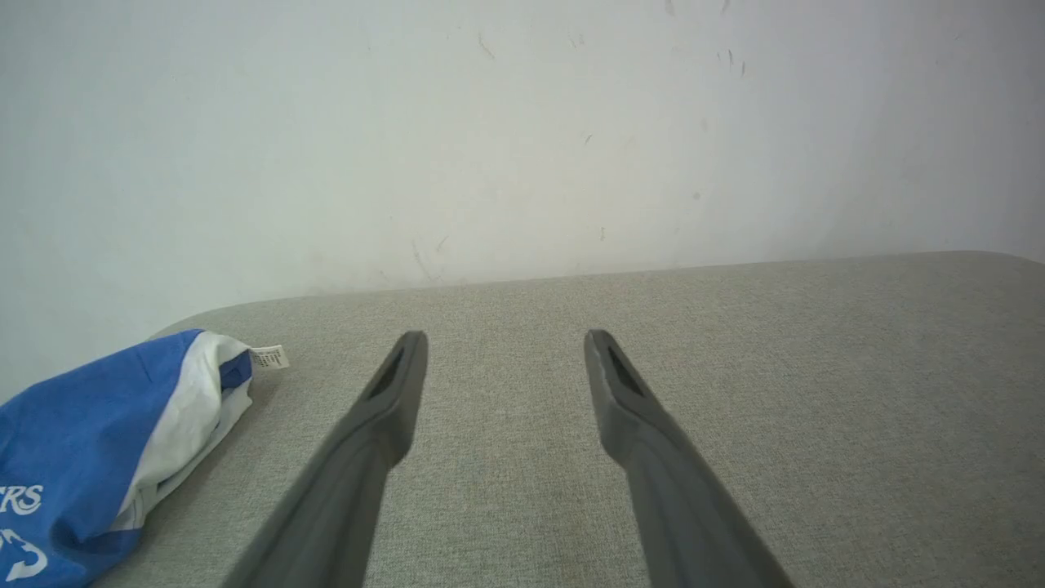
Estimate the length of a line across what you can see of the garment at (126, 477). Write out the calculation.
Real span ≈ 12.3 cm
Edge pixels: (126, 349), (126, 555)
Apparent span = 555 - 349 = 206 px
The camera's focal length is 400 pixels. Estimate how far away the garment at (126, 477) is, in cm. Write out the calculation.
Distance = focal length · real span / apparent span = 400 · 12.3 / 206 = 23.9 cm
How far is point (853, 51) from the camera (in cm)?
44.8
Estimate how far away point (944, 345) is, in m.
0.304
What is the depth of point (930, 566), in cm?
18.2
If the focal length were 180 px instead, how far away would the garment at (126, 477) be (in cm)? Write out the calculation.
Distance = focal length · real span / apparent span = 180 · 12.3 / 206 = 10.7 cm
